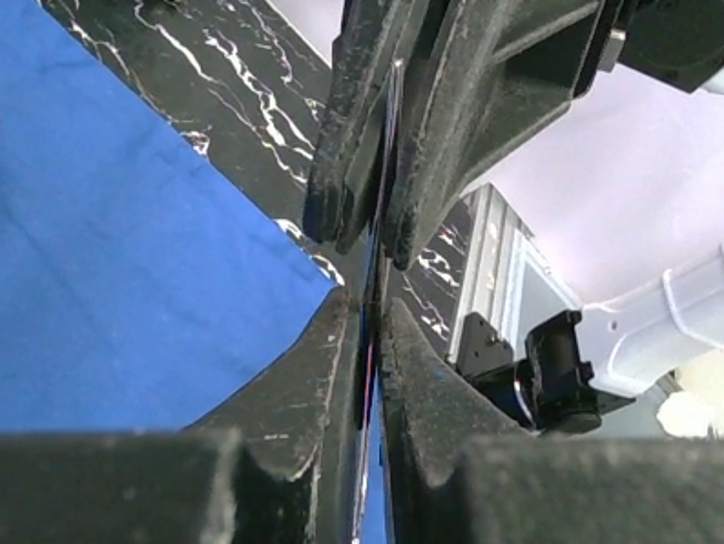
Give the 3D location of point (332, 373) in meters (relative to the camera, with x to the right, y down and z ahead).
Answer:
(-0.004, 0.014, 0.100)

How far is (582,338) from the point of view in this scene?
1.806 ft

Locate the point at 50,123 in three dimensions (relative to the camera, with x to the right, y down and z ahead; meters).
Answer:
(-0.194, -0.092, 0.441)

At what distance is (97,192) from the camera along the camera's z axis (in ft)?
1.468

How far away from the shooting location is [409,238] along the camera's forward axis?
10.5cm

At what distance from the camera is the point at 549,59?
0.152m

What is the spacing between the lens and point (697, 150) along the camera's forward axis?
75.5 centimetres

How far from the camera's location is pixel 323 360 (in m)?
0.105

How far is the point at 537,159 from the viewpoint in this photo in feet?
2.668

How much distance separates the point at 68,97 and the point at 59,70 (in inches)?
0.80

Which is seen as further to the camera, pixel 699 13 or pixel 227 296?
pixel 227 296

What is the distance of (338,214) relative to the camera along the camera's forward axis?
0.361ft

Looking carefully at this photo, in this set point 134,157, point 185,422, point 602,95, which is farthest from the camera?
point 602,95

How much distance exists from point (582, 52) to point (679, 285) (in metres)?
0.380

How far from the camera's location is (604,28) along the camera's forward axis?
15.4 centimetres

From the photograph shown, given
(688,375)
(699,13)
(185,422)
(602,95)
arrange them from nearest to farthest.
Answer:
(699,13)
(185,422)
(602,95)
(688,375)

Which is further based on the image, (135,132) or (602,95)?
(602,95)

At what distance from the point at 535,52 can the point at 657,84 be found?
643 millimetres

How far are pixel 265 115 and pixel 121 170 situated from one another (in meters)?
0.175

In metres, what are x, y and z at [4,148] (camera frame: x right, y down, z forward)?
(-0.208, -0.072, 0.414)

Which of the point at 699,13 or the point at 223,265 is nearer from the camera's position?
the point at 699,13

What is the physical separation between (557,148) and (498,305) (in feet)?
0.631

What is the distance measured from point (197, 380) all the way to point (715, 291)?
0.338m
